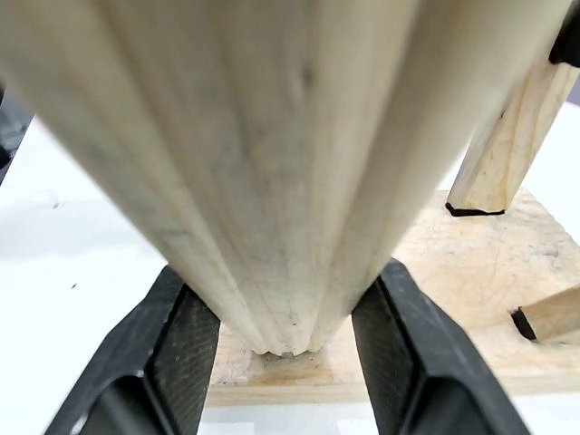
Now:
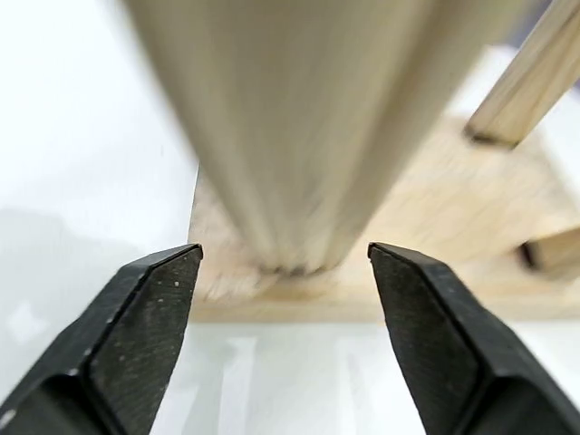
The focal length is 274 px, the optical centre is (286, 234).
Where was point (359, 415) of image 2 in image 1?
out of view
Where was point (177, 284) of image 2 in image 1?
on the gripper
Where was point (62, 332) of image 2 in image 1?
on the gripper
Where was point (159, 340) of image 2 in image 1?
on the gripper
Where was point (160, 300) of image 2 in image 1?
on the gripper
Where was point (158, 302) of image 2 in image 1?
on the gripper
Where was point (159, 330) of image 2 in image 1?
on the gripper
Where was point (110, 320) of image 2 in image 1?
on the gripper
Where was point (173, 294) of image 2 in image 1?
on the gripper
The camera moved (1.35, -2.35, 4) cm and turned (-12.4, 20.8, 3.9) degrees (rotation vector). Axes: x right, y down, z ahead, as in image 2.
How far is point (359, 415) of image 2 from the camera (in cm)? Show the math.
In image 1: out of view, so can't triangulate
Estimated depth ~ 12.0 cm
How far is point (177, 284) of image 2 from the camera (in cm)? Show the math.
In image 1: it moves with the camera, so can't triangulate
Estimated depth ~ 8.2 cm
